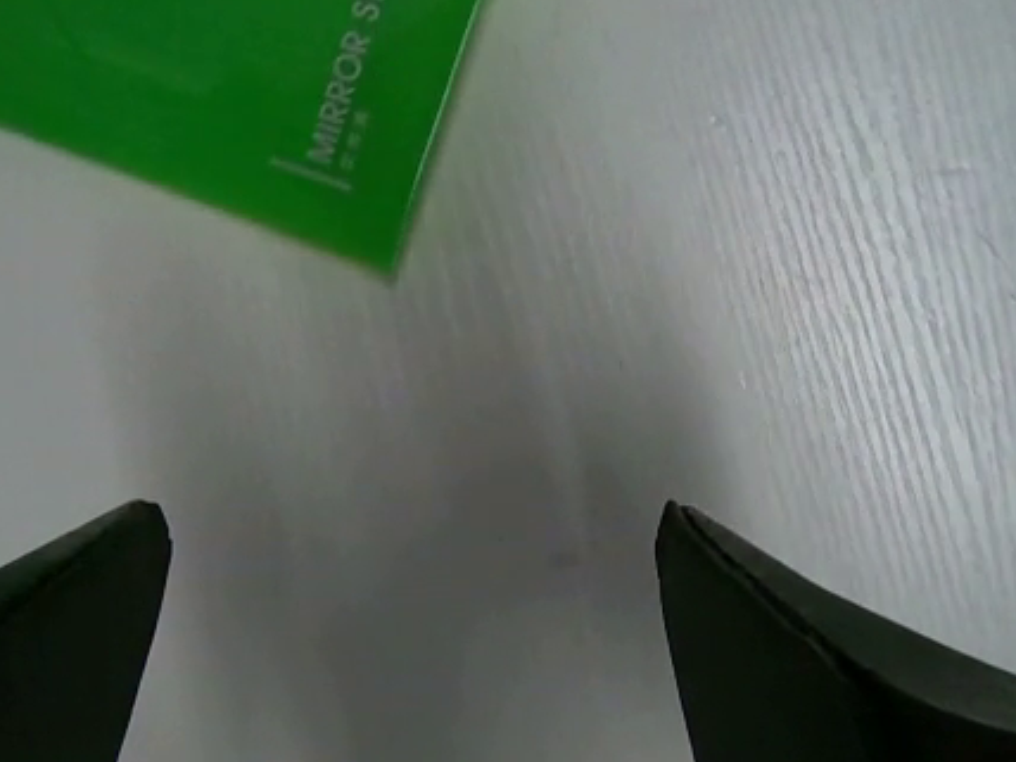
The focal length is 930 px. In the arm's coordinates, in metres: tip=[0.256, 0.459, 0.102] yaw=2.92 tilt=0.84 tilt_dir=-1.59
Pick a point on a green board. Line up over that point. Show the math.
Green board: at (231, 22)
Spot straight below the gripper: (500, 469)
Gap right in the picture ≈ -0.063 m
Gap up in the picture ≈ 0.107 m
Picture right, in the arm's axes = (cos(yaw), sin(yaw)) = (cos(2.92), sin(2.92)) = (-0.976, 0.220)
Picture up, in the arm's axes = (-sin(yaw), cos(yaw)) = (-0.220, -0.976)
Move = gap right · picture right + gap up · picture up = -0.063 · (-0.976, 0.220) + 0.107 · (-0.220, -0.976) = (0.038, -0.118) m
Goal = tip + move = (0.256, 0.459) + (0.038, -0.118) = (0.294, 0.341) m
Distance to move = √(0.038² + (-0.118)²) = 0.124 m
Lined up before the move (within 0.02 m)? 0.124 ≥ 0.02, so no
